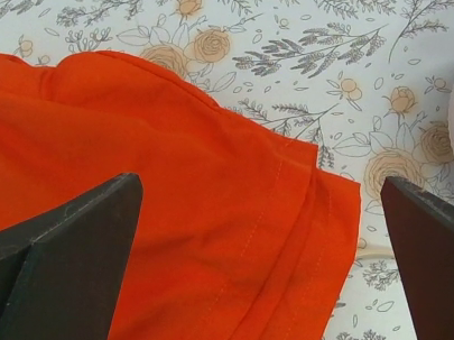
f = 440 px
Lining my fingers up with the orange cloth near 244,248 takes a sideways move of 1 centimeter left.
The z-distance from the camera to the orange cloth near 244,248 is 24 centimeters.
